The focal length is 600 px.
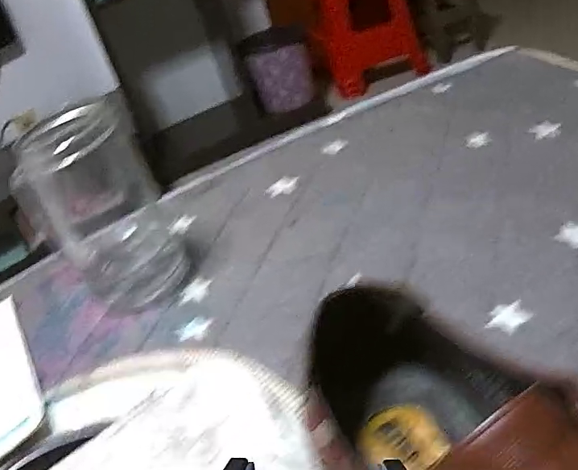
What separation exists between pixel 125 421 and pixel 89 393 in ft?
0.14

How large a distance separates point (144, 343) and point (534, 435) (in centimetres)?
27.4

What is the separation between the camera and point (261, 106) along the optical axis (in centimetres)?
215.2

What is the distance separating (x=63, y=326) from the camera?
417 mm

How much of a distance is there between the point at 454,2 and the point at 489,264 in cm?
220.4

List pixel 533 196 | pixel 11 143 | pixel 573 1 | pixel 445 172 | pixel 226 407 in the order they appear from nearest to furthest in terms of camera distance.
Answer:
pixel 226 407
pixel 533 196
pixel 445 172
pixel 11 143
pixel 573 1

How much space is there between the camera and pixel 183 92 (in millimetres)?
2209

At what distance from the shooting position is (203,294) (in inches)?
15.65

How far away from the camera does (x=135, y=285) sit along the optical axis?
39.9cm

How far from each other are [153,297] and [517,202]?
0.25m

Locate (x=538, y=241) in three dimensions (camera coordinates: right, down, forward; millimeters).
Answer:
(152, 1, 350)

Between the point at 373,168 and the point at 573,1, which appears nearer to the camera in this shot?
the point at 373,168

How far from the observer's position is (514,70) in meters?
0.56

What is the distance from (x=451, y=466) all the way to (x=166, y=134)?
7.136 feet

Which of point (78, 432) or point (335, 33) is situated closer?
point (78, 432)

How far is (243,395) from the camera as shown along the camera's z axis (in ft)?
1.02

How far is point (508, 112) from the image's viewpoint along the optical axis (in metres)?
0.49

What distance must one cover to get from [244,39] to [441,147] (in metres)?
1.79

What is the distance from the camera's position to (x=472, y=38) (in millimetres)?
2377

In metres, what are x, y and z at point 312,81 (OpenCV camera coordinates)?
(0.080, -0.543, 2.093)

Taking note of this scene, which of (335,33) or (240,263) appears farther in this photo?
(335,33)

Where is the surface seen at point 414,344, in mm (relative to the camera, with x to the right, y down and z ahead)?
(51, 44, 241)

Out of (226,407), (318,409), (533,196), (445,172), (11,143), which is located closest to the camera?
(318,409)
